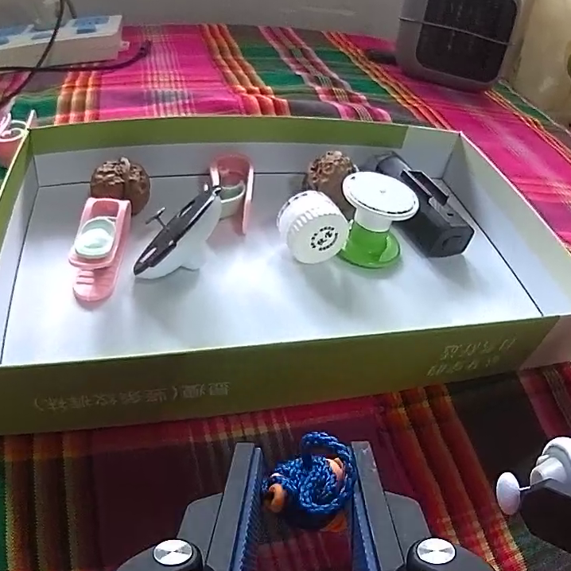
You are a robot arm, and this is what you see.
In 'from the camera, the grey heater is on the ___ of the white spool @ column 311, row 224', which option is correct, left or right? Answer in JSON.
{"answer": "right"}
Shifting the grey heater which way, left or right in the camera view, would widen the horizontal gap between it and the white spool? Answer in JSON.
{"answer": "right"}
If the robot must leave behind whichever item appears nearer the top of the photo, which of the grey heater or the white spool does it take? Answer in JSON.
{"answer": "the white spool"}
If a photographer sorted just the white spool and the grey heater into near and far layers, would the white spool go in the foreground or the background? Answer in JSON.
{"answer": "the foreground"}
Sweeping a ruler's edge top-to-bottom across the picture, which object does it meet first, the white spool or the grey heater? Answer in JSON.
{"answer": "the grey heater"}
